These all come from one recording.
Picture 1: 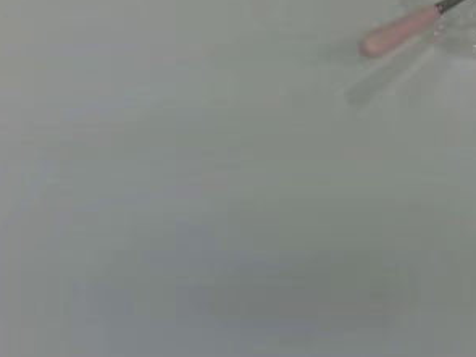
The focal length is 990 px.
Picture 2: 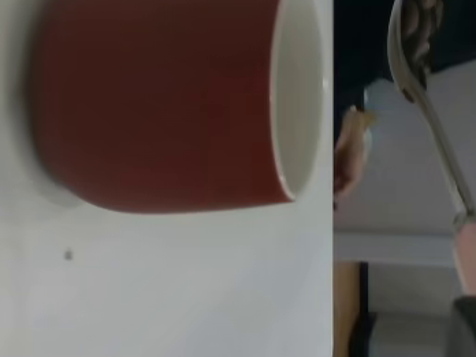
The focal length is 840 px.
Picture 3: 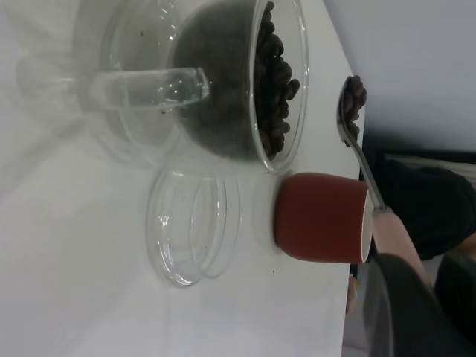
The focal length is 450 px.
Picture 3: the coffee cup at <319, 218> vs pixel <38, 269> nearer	pixel <38, 269>
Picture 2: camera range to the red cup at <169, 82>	0.262m
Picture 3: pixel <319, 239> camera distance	0.434m
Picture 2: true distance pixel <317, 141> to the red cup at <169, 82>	0.088m
